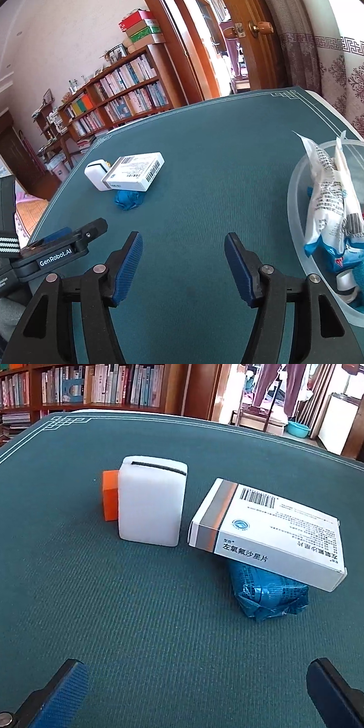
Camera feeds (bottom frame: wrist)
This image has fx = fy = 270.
> What does the crumpled blue packet at pixel x=268, y=597 measure across? Give it in cm.
3.2 centimetres
> Can you tell me which is farther away, the green tabletop at pixel x=153, y=625 or the orange block at pixel x=110, y=495?
the orange block
> Give the depth of the white medicine box at pixel x=270, y=533 relative to the camera. Give it in cm.
16.4 centimetres
> Give me the range from the camera to the crumpled blue packet at pixel x=268, y=597. Give it in cm.
16.3 centimetres
